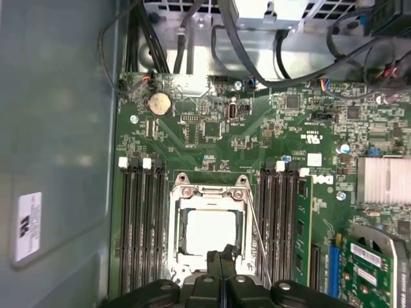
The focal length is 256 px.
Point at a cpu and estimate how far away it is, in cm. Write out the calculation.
Pixel: (208, 231)
Opposite edges: (186, 232), (235, 232)
Apparent size = 235 - 186 = 49 px
Physical size ≈ 4.4 cm
Distance from the camera = focal length × physical size / apparent size = 256 × 4.4 / 49 = 23.0 cm
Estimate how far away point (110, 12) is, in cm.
21.5
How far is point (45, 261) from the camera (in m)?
0.138
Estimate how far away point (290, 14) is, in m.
0.158
